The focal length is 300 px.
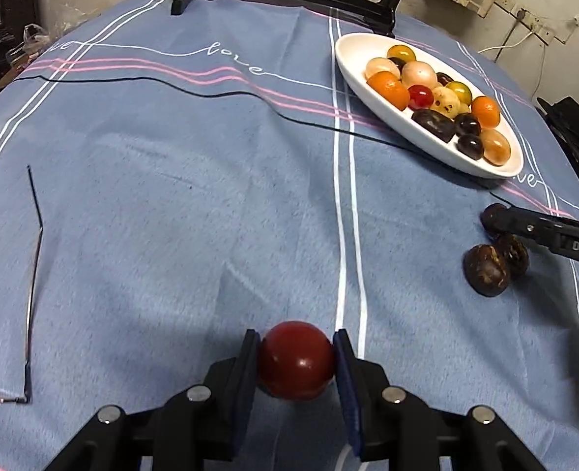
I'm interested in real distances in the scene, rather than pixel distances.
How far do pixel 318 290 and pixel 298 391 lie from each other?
0.07 metres

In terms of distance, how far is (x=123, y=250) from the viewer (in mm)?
152

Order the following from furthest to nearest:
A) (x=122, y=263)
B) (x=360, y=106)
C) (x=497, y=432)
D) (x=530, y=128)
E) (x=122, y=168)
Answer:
(x=530, y=128)
(x=360, y=106)
(x=122, y=168)
(x=122, y=263)
(x=497, y=432)

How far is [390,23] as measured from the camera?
0.39m

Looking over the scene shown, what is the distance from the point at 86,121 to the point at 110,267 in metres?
0.14

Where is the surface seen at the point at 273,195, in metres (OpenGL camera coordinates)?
(-0.010, 0.026, -0.195)

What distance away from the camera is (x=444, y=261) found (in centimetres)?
20.4

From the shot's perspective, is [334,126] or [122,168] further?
[334,126]

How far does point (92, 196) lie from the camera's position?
0.537ft

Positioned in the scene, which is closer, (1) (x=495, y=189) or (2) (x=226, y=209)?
(2) (x=226, y=209)

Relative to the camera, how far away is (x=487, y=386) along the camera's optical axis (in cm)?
15.4

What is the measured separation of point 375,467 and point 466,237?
19.1 centimetres

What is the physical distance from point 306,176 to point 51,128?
0.22 metres

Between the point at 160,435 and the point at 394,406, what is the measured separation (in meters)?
0.06

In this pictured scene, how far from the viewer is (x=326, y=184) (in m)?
0.21

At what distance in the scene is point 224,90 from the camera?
238 mm

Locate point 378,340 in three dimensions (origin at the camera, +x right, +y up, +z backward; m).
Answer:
(0.050, -0.059, -0.159)

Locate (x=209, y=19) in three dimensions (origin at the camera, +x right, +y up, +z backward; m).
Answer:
(-0.111, 0.301, -0.330)

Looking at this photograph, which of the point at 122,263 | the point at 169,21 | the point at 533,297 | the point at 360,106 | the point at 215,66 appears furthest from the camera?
the point at 169,21

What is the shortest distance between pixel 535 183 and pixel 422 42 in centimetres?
34.4

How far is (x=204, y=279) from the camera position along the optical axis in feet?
0.51

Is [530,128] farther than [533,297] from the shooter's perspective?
Yes

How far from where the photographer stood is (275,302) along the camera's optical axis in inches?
6.26
